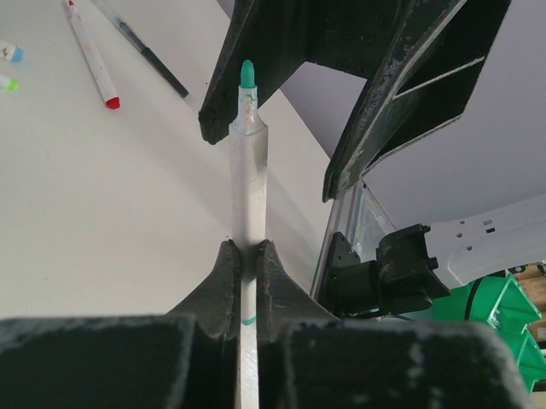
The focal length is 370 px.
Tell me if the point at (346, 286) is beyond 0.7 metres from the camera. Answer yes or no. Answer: no
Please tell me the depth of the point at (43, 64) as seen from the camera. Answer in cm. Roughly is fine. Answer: about 29 centimetres
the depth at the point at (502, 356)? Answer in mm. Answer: about 33 millimetres
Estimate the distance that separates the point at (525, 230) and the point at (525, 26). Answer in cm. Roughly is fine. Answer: about 35 centimetres
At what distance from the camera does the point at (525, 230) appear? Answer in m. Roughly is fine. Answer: about 0.37 metres
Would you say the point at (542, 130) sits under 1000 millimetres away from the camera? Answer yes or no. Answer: yes
